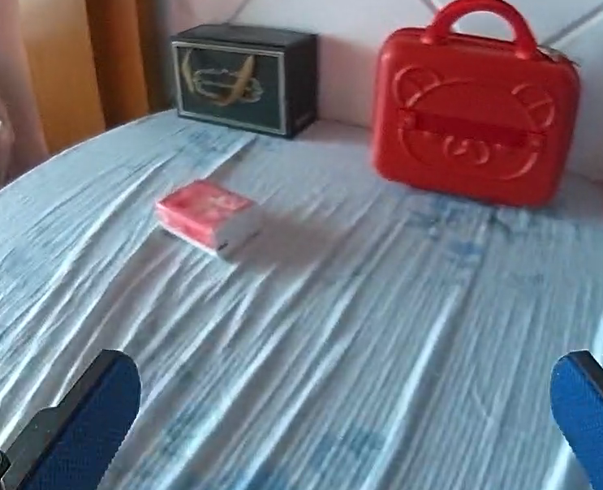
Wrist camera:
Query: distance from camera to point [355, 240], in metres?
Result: 0.664m.
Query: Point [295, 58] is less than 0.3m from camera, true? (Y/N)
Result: N.
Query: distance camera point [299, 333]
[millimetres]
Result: 537mm.
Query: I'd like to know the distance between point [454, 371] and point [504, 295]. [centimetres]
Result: 13.8cm.
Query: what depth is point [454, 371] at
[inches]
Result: 19.1in.
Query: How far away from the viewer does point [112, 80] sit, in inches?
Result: 41.4in.
